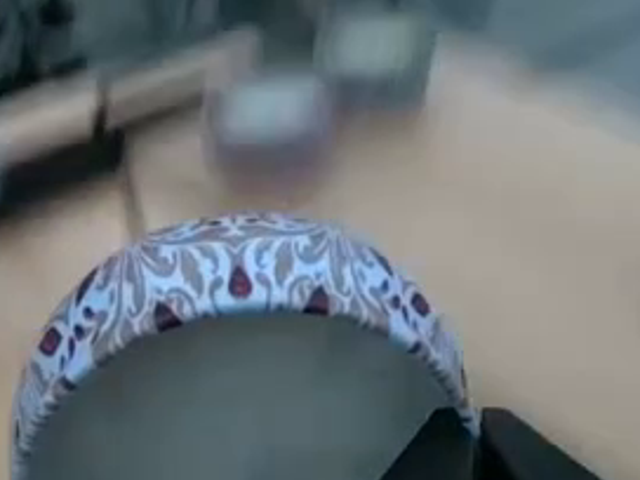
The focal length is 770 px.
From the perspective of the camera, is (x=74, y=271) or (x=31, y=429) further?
(x=74, y=271)

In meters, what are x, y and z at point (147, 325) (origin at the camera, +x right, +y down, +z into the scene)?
(-0.019, 0.010, 0.088)

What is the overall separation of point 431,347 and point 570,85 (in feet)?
8.342

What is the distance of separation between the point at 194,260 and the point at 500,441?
0.043m

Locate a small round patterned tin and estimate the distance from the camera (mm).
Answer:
(236, 410), 102 mm

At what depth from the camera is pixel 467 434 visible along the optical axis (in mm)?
92

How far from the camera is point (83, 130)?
67.6cm

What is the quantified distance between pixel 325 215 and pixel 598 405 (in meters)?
0.145

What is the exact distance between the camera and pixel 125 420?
0.326 feet

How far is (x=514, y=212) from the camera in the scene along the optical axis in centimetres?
32.4

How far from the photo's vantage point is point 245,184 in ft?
1.175

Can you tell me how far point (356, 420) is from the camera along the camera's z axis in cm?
10.4

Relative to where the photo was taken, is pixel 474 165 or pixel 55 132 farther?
pixel 55 132

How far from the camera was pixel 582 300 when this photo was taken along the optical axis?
27.9cm

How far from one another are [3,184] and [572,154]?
44.5cm

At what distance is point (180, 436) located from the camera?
0.335ft

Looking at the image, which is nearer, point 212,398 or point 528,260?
point 212,398

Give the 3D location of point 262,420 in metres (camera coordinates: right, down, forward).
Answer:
(-0.008, 0.025, 0.103)
